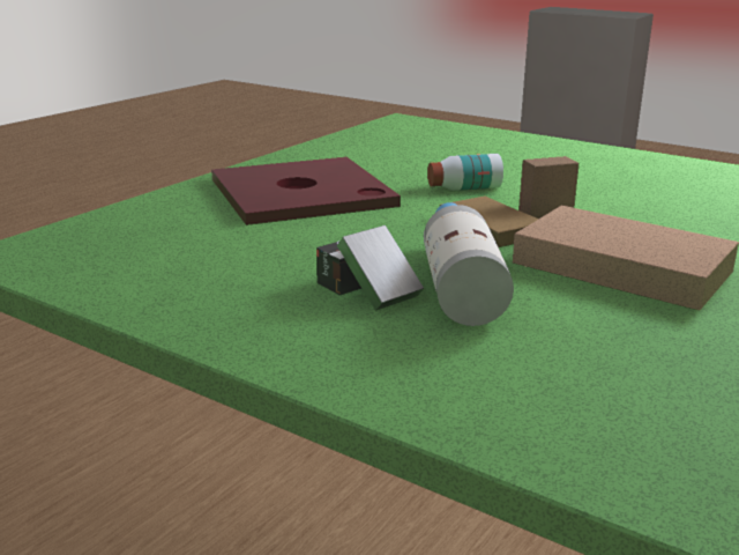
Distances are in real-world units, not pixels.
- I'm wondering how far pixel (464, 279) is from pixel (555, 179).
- 0.290 metres
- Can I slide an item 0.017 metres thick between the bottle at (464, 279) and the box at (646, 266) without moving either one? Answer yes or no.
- Yes
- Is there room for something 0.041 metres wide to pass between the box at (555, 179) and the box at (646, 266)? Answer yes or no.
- No
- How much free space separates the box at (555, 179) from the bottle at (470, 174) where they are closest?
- 0.095 metres
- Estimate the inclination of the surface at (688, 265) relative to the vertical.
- 90 deg
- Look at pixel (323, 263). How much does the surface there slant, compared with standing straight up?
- 0 deg
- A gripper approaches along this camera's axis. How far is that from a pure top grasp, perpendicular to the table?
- 67 deg
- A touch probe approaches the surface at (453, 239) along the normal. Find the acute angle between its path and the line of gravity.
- 27 deg
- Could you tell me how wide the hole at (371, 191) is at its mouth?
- 0.034 metres
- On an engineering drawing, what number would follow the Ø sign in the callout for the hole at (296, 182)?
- 0.051 metres
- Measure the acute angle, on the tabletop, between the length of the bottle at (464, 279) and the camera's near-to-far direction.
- 2 deg
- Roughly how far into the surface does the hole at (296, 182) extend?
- 0.012 metres
